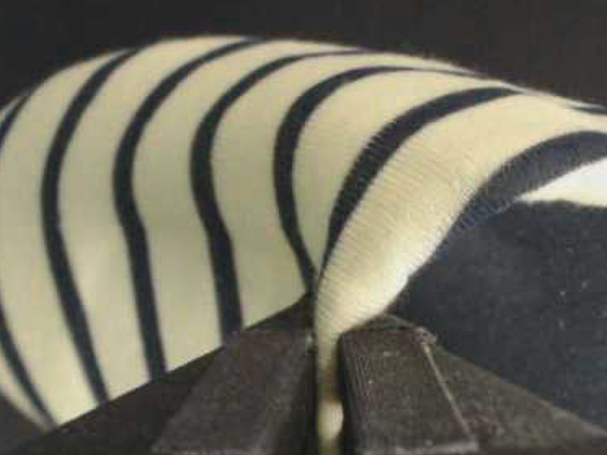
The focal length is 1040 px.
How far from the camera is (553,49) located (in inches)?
10.00

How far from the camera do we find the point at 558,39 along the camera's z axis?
0.254m

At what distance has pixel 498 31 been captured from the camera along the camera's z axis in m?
0.254

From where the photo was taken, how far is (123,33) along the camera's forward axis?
25.6 centimetres

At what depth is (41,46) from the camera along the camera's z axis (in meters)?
0.259

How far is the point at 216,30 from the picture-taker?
254 mm
